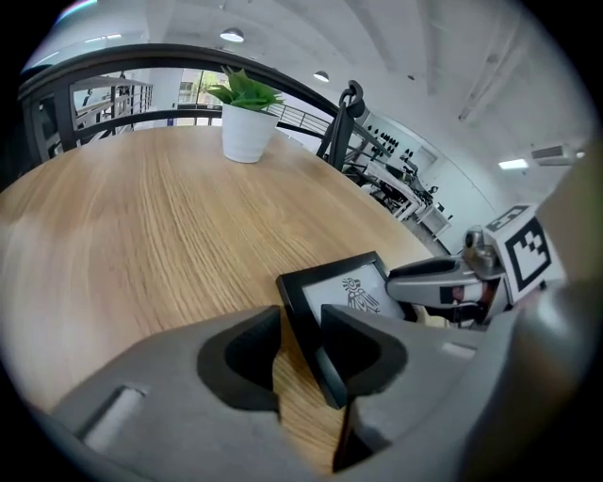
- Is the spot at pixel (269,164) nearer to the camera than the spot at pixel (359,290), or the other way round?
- The spot at pixel (359,290) sits closer.
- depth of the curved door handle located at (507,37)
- The camera can't see the curved door handle from here.
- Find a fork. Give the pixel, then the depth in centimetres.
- I don't see a fork.
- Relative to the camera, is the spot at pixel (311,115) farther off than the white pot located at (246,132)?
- yes
